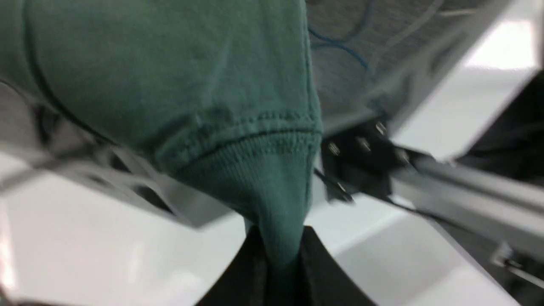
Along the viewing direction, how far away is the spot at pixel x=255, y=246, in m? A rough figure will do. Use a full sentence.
The distance between the lens and the spot at pixel x=255, y=246 is 0.10 meters.
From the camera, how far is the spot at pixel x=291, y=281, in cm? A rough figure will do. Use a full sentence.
In this image, the depth of the spot at pixel x=291, y=281 is roughly 10 centimeters.
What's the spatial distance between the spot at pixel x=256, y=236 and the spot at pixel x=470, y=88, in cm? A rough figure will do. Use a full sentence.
In the real scene, the spot at pixel x=256, y=236 and the spot at pixel x=470, y=88 are separated by 37 centimeters, point to point.
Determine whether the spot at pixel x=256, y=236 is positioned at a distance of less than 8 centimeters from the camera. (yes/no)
No.
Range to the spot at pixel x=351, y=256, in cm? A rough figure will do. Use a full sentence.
The range from the camera to the spot at pixel x=351, y=256 is 38 centimeters.
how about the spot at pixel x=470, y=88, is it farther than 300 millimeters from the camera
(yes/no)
Yes.
